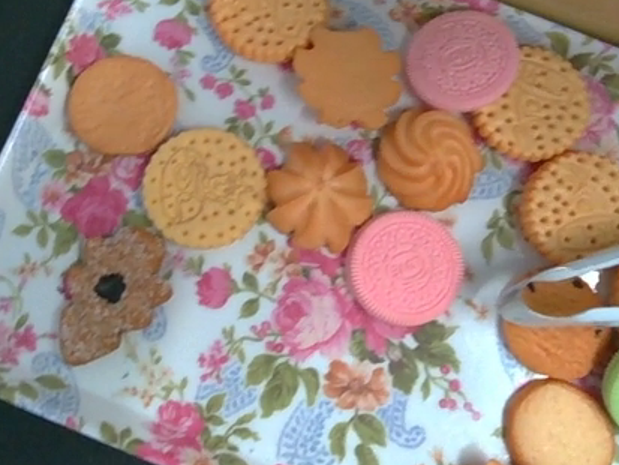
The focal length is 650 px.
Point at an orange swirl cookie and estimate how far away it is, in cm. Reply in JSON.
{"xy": [429, 159], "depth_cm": 25.1}
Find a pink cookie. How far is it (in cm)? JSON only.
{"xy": [465, 51], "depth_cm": 26.0}
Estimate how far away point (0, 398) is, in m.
0.250
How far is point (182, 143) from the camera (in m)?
0.258
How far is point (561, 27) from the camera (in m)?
0.262
